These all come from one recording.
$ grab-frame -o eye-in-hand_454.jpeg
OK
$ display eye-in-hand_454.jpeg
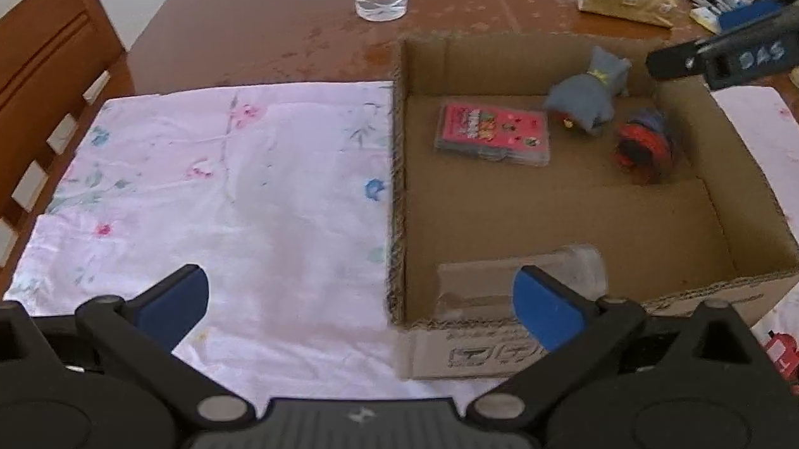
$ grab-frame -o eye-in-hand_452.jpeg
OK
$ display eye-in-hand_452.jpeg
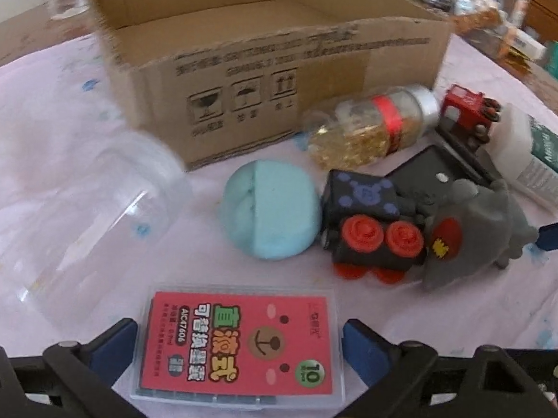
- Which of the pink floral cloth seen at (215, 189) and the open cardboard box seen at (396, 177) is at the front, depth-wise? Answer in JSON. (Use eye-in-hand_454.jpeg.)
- {"value": "open cardboard box"}
